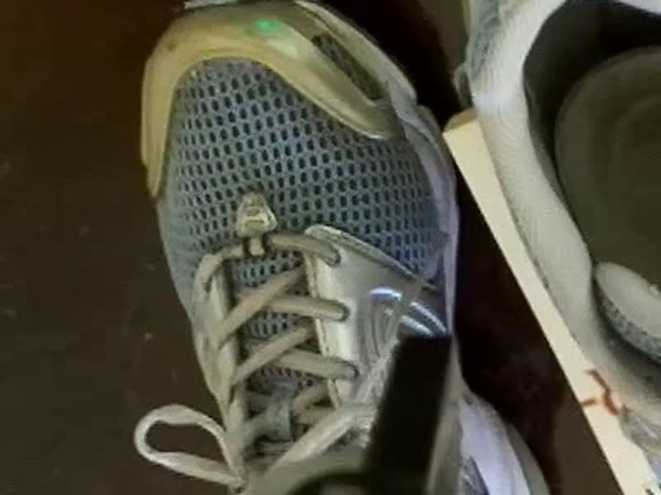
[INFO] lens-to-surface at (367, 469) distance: 122 millimetres
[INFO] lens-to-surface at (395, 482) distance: 123 millimetres
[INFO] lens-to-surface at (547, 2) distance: 249 millimetres
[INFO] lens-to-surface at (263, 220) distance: 387 millimetres
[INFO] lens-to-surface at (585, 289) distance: 281 millimetres
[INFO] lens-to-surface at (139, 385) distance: 520 millimetres
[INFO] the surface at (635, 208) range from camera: 312 millimetres
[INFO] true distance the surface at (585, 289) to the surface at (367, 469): 169 millimetres
